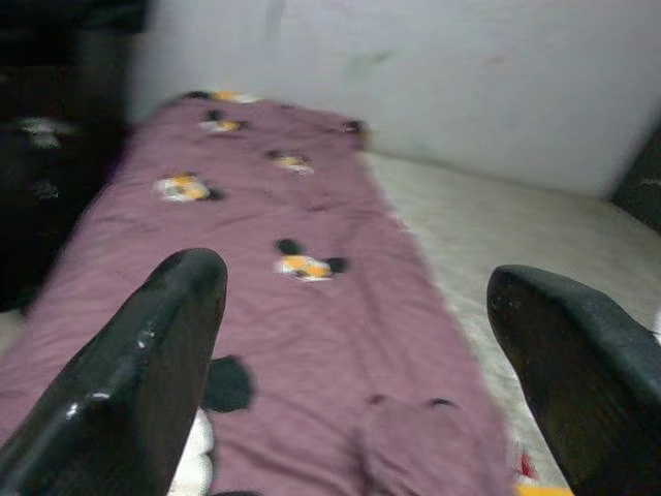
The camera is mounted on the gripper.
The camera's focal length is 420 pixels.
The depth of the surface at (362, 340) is 22.9 in.
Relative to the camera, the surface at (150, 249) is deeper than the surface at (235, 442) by 9.5 in.
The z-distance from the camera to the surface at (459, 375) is 22.3 in.
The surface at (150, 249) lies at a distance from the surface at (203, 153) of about 15.1 in.
